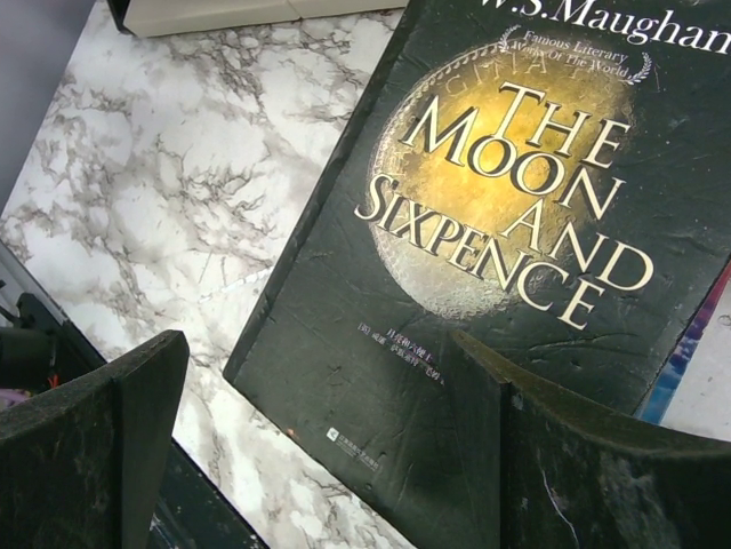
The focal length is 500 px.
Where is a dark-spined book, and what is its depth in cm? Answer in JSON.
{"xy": [577, 132], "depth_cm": 17.1}
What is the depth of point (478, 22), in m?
0.196
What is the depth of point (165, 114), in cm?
50.6
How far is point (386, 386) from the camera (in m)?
0.194
